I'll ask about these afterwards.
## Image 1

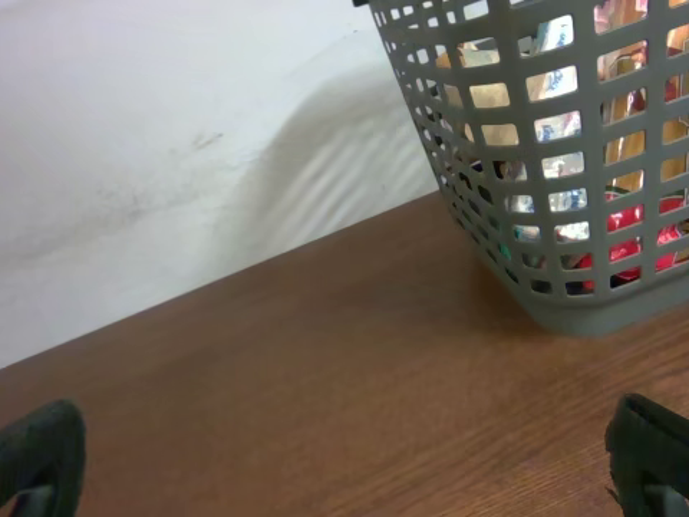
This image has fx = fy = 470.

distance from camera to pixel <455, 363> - 35.0 cm
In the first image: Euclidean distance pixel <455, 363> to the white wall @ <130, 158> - 44.2 cm
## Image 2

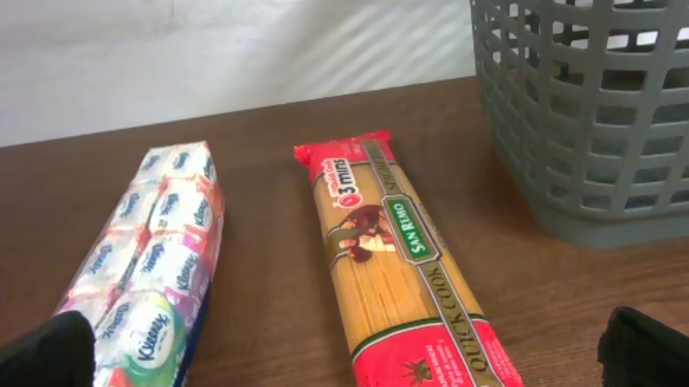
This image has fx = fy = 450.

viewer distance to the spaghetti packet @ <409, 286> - 28.5 cm
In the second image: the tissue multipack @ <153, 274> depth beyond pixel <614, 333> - 19.1 cm
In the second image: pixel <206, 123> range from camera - 60.2 cm
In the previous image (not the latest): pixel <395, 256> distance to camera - 52.5 cm
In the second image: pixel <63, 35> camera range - 55.2 cm
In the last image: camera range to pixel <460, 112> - 53.6 cm
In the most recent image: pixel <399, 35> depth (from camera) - 58.4 cm
